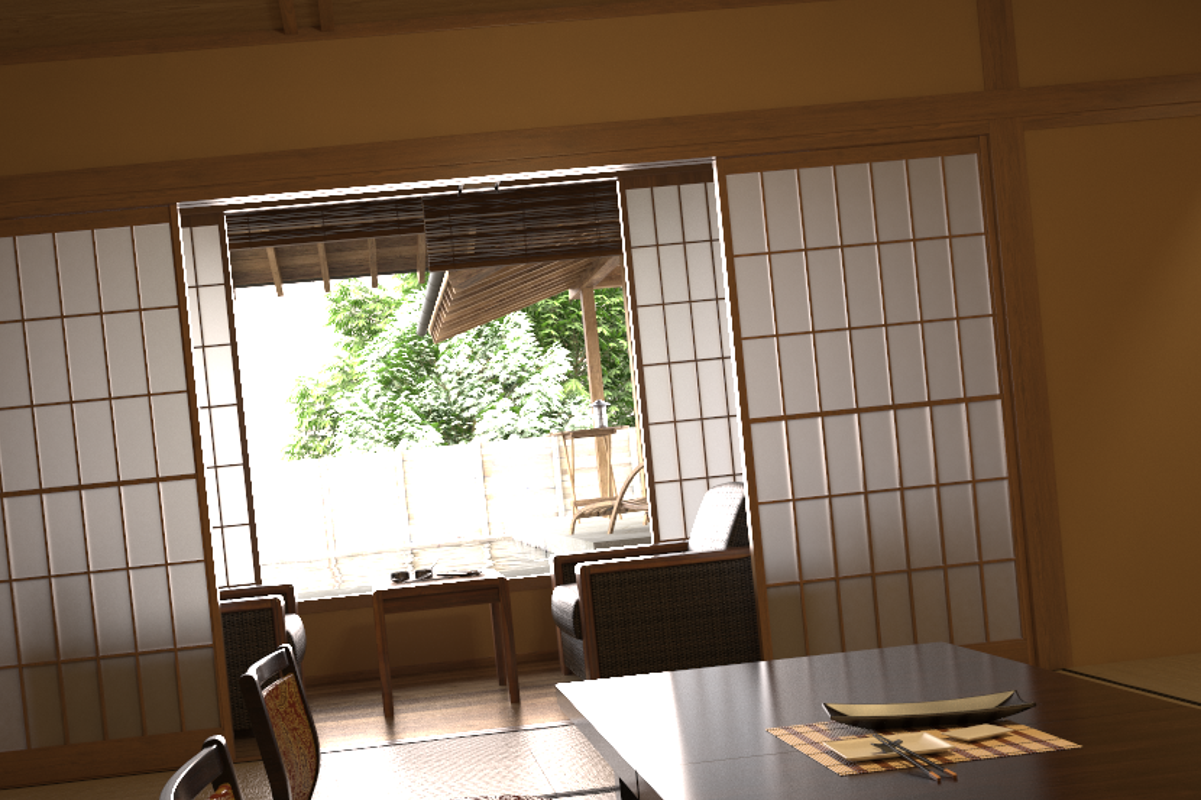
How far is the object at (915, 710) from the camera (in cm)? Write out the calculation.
Opposite edges: (829, 717), (1034, 705)
True size ≈ 37.2 cm
Size in pixels = √((1034 - 829)² + (717 - 705)²) = 205 px
Focal length ≈ 1280 px
Distance = focal length · true size / size in pixels = 1280 · 37.2 / 205 = 232.3 cm
